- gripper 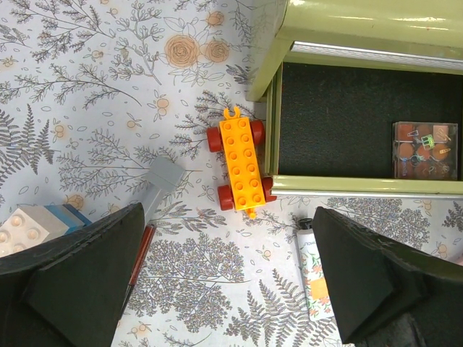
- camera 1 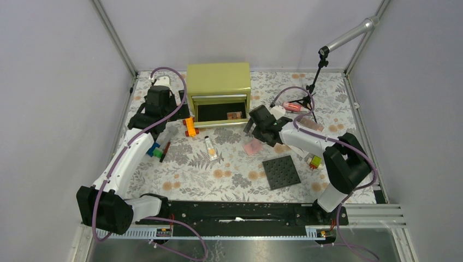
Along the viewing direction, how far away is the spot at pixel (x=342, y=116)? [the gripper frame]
The camera is 34.8 cm from the spot at pixel (x=342, y=116).
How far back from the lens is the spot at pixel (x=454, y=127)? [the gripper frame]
About 34.9 cm from the camera.
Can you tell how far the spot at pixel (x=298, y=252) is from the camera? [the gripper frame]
Depth: 35.2 cm.
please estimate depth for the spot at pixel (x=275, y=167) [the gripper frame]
Looks like 29.8 cm.
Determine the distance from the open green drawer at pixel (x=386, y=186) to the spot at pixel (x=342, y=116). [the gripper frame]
It's about 9.7 cm.
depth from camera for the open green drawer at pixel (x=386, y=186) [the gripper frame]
The open green drawer at pixel (x=386, y=186) sits about 29.2 cm away.
